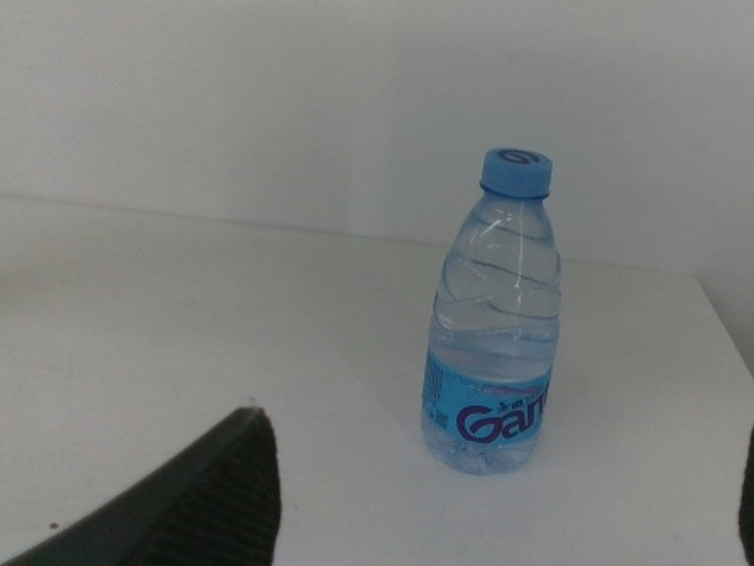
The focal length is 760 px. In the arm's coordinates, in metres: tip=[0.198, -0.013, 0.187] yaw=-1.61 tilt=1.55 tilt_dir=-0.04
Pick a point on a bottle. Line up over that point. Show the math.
Bottle: at (492, 347)
Spot straight below the gripper: below the picture
Gap right in the picture ≈ 0.013 m
Gap up in the picture ≈ 0.221 m
Picture right, in the arm's axes = (cos(yaw), sin(yaw)) = (cos(-1.61), sin(-1.61)) = (-0.039, -0.999)
Picture up, in the arm's axes = (-sin(yaw), cos(yaw)) = (0.999, -0.039)
Move = gap right × picture right + gap up × picture up = 0.013 × (-0.039, -0.999) + 0.221 × (0.999, -0.039) = (0.220, -0.022) m
New position = tip + move = (0.198, -0.013) + (0.220, -0.022) = (0.418, -0.035) m
Distance to move = √(0.220² + (-0.022)²) = 0.221 m
Lined up before moving (within 0.02 m)? 0.221 ≥ 0.02, so no
